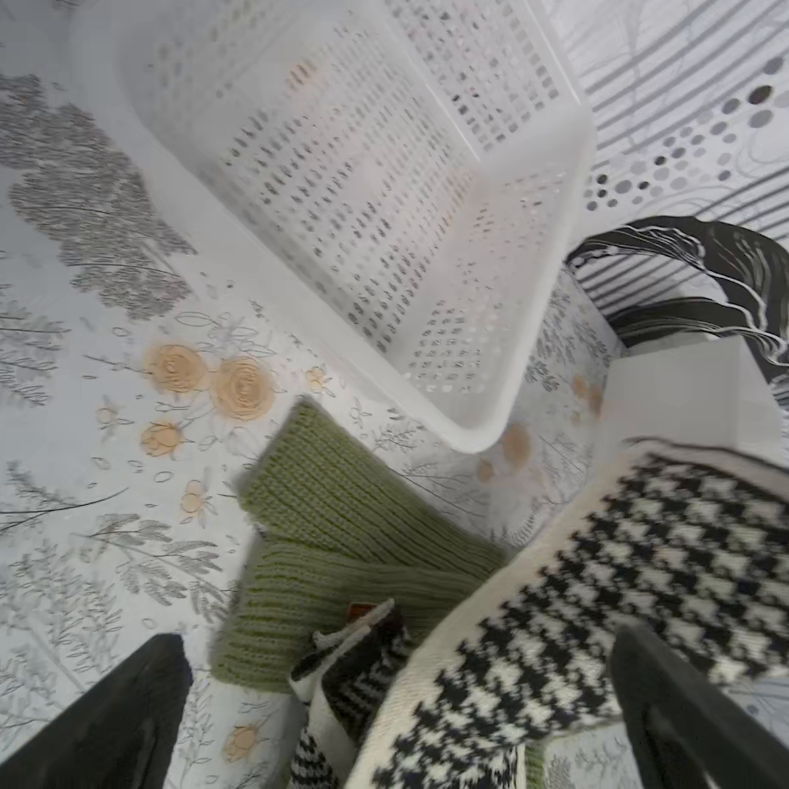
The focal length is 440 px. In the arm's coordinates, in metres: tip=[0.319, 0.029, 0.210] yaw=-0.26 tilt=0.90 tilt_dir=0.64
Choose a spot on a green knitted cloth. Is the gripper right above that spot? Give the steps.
Green knitted cloth: at (360, 544)
Spot straight below the gripper: (172, 546)
Offset right in the picture: about 0.126 m
Offset up in the picture: about -0.008 m
Picture right, in the arm's axes = (cos(yaw), sin(yaw)) = (cos(-0.26), sin(-0.26)) = (0.966, -0.257)
Picture up, in the arm's axes = (-sin(yaw), cos(yaw)) = (0.257, 0.966)
Move = offset right * picture right + offset up * picture up = 0.126 * (0.966, -0.257) + (-0.008) * (0.257, 0.966) = (0.120, -0.040) m
New position = tip + move = (0.319, 0.029) + (0.120, -0.040) = (0.439, -0.011) m
Length of the move = sqrt(0.120^2 + (-0.040)^2) = 0.126 m
Lined up (within 0.02 m)? 0.126 >= 0.02, so no
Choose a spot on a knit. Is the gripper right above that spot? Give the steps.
Knit: at (697, 540)
Spot straight below the gripper: (172, 546)
Offset right in the picture: about 0.260 m
Offset up in the picture: about 0.000 m
Picture right, in the arm's axes = (cos(yaw), sin(yaw)) = (cos(-0.26), sin(-0.26)) = (0.966, -0.257)
Picture up, in the arm's axes = (-sin(yaw), cos(yaw)) = (0.257, 0.966)
Move = offset right * picture right + offset up * picture up = 0.260 * (0.966, -0.257) + 0.000 * (0.257, 0.966) = (0.251, -0.067) m
New position = tip + move = (0.319, 0.029) + (0.251, -0.067) = (0.570, -0.038) m
Length of the move = sqrt(0.251^2 + (-0.067)^2) = 0.260 m
Lined up (within 0.02 m)? 0.260 >= 0.02, so no
